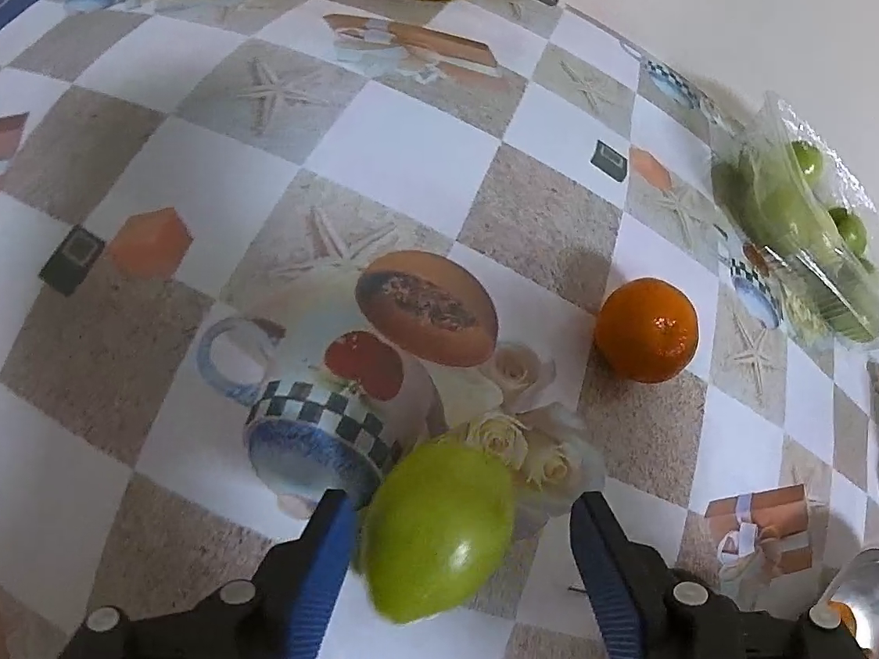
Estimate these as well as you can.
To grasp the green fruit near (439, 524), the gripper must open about 4.0cm.
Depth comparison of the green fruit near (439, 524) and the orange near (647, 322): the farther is the orange.
